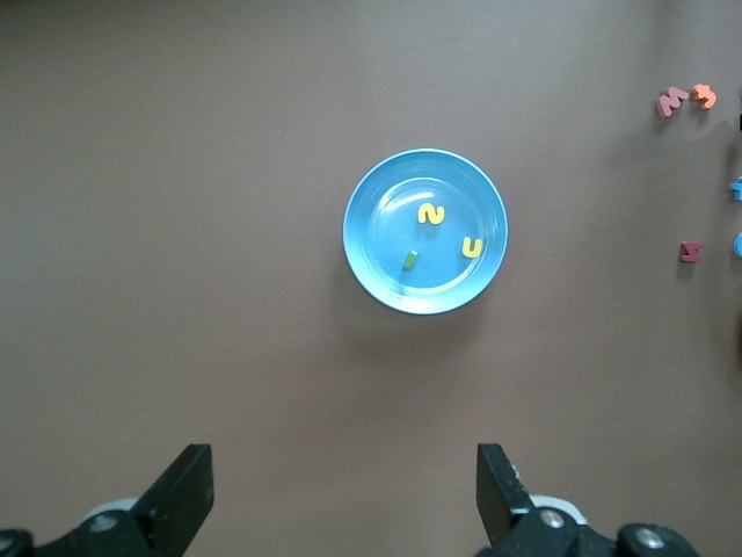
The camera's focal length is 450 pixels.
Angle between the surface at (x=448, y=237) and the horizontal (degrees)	1
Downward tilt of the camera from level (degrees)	85
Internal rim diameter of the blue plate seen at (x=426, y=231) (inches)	7.2
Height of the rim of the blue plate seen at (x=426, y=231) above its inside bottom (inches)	0.8
